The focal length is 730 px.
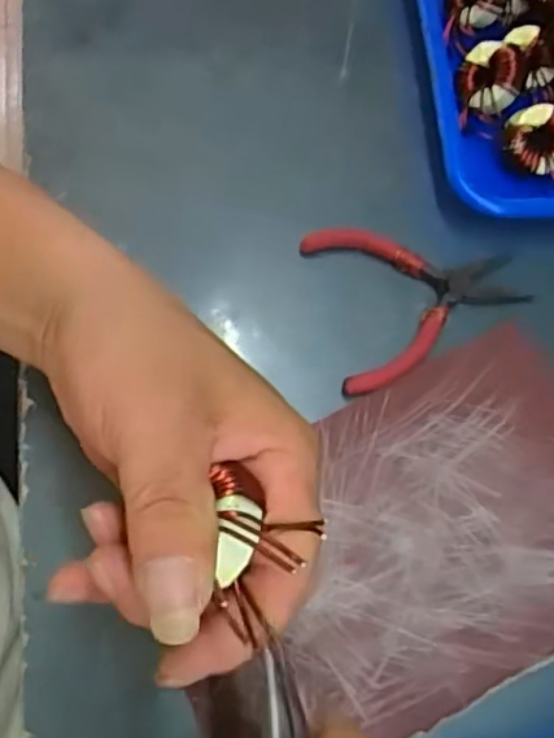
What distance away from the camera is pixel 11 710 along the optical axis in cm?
37.4

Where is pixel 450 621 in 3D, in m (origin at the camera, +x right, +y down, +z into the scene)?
(0.078, 0.114, 0.341)

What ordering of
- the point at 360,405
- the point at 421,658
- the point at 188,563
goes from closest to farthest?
the point at 188,563 < the point at 421,658 < the point at 360,405

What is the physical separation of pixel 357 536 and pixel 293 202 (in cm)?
19.4

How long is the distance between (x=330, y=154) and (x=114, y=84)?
0.138 m

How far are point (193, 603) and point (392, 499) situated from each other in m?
0.182

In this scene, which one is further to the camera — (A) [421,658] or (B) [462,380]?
(B) [462,380]

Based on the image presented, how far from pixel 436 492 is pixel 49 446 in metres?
0.188

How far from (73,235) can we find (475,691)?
0.842ft

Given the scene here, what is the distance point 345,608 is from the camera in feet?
1.109

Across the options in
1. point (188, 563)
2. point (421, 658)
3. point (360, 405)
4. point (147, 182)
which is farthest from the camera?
point (147, 182)

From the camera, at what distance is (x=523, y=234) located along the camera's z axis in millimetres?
416

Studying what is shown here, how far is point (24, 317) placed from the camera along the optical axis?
0.272m

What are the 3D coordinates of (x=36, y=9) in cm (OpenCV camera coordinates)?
(-15.2, -22.7, 44.8)

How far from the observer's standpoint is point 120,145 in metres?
0.423

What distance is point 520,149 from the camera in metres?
0.415

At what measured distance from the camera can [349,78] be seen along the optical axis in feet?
1.462

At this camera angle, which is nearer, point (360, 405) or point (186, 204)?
point (360, 405)

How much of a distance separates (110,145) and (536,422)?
283 mm

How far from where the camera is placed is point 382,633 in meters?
0.336

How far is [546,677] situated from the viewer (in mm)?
345

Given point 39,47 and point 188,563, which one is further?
point 39,47

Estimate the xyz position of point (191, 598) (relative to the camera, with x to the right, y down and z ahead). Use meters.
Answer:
(-0.022, 0.059, 0.193)
